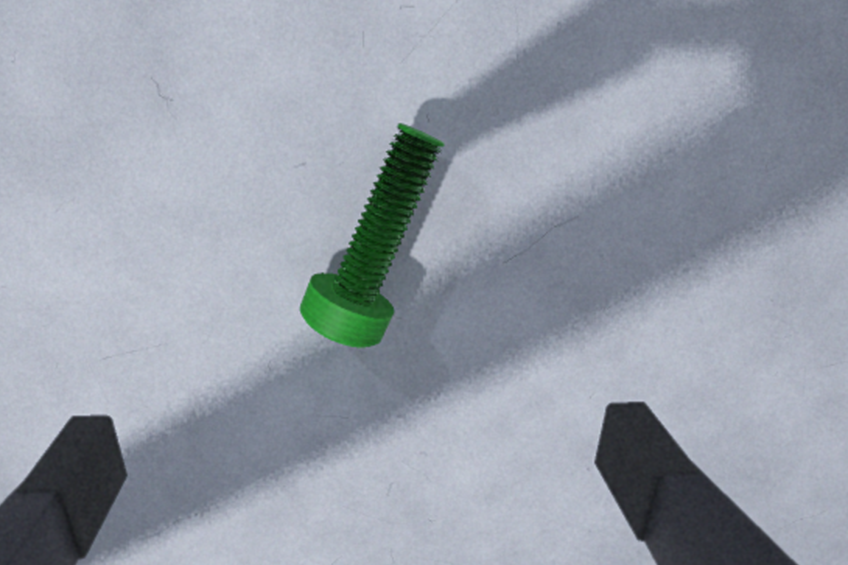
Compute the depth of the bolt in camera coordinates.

225 mm

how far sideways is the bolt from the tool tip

right: 5 mm

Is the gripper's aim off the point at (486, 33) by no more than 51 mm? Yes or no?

no

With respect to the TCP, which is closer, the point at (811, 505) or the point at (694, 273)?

the point at (694, 273)

